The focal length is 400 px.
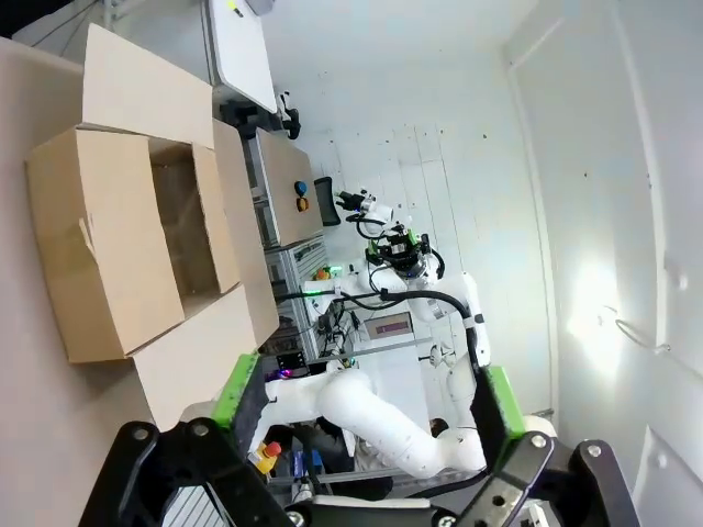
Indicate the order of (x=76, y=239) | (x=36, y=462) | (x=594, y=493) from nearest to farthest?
1. (x=594, y=493)
2. (x=36, y=462)
3. (x=76, y=239)

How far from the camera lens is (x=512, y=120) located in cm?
231.9

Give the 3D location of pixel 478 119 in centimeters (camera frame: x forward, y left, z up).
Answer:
(232.6, -76.4, 106.4)

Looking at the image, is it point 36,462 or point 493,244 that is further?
point 493,244

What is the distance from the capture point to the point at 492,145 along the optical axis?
2.352 metres

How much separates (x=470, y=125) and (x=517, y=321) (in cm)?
133.1

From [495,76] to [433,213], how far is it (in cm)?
104.1

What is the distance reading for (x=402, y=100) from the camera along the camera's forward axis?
2.319 meters

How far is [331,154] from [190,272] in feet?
6.259

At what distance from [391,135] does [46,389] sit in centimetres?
235.4

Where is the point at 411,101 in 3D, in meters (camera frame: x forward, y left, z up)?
(2.318, -0.328, 1.158)

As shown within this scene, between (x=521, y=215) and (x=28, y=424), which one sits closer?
(x=28, y=424)

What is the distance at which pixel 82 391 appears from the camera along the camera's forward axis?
0.363 meters

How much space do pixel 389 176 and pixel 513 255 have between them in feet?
3.142

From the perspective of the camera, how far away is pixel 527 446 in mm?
91

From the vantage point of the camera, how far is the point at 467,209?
7.940ft

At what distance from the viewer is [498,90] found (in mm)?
2290

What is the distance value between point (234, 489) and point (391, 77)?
2.614 meters

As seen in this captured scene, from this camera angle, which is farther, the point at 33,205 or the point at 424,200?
the point at 424,200

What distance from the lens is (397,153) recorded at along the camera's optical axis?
7.779 feet

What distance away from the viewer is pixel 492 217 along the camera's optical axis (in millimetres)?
2428

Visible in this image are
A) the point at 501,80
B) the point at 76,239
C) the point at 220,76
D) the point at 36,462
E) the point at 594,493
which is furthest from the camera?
the point at 501,80

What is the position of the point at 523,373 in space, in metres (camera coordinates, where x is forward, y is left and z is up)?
(2.594, -1.157, -0.632)
